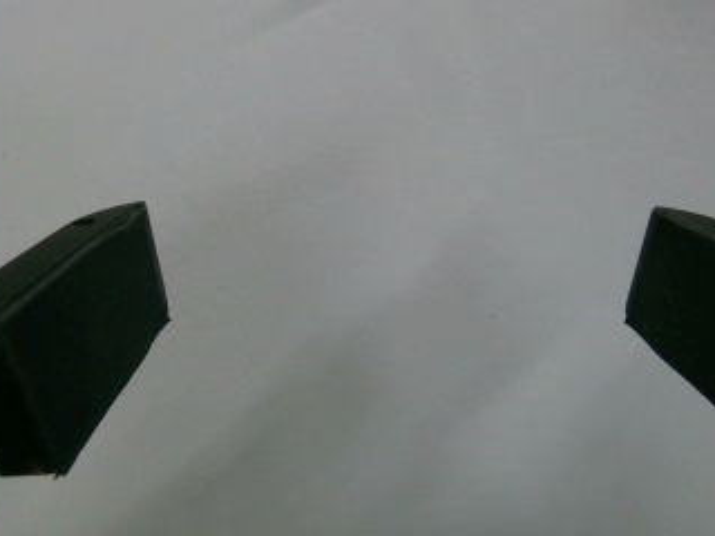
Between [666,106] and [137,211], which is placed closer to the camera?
[137,211]

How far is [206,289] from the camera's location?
16.4 centimetres

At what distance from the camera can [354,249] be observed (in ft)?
0.56

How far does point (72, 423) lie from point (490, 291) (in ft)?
0.42

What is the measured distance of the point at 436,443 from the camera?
143 mm

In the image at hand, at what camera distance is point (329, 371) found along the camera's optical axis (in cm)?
15.2

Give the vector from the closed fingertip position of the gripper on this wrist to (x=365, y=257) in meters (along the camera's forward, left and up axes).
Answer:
(0.062, 0.004, -0.001)

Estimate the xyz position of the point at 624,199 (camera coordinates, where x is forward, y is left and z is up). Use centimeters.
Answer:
(18.0, -10.1, 2.6)

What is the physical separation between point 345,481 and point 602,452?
7.6cm

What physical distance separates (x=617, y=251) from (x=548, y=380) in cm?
5.7

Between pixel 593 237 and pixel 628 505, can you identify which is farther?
pixel 593 237

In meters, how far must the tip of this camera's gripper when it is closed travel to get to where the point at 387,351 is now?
0.06

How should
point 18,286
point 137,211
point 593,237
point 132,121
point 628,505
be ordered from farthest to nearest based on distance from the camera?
point 132,121 → point 593,237 → point 628,505 → point 137,211 → point 18,286

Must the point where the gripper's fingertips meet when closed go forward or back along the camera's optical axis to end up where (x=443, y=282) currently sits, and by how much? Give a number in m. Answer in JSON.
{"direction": "forward", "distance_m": 0.058}

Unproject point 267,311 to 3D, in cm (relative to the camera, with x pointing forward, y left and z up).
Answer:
(16.1, 3.0, -1.4)

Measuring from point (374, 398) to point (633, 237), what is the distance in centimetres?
11.1

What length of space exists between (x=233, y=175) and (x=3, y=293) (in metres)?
0.13

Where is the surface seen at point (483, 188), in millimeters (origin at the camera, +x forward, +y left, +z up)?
(182, -48, 30)

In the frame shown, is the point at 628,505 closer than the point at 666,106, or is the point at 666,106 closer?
the point at 628,505

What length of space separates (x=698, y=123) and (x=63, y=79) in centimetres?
26.6

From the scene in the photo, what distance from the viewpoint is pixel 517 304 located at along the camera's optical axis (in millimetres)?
162

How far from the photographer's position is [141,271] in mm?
84

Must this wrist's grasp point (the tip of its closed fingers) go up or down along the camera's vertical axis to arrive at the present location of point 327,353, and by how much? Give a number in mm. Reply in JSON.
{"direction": "down", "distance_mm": 32}

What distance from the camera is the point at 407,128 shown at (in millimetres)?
195

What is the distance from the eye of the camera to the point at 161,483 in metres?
0.14

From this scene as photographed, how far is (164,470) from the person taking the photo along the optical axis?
140mm

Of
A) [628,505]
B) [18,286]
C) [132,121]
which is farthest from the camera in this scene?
[132,121]
